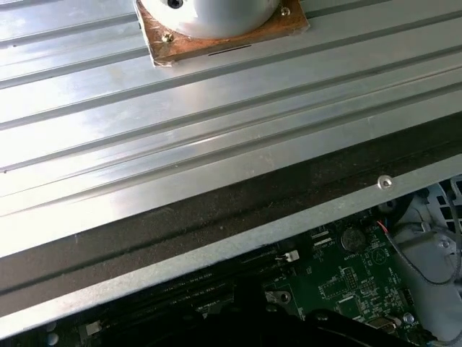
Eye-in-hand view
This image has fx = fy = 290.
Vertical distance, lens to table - 24.8 centimetres
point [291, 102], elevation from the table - 0.0 centimetres
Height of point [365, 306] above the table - 2.3 centimetres
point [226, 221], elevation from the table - 17.2 centimetres
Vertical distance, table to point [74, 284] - 17.2 centimetres
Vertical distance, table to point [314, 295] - 2.3 centimetres
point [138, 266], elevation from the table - 17.2 centimetres
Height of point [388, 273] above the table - 2.3 centimetres
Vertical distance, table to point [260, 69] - 0.0 centimetres
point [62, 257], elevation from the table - 17.3 centimetres
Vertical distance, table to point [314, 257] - 2.3 centimetres
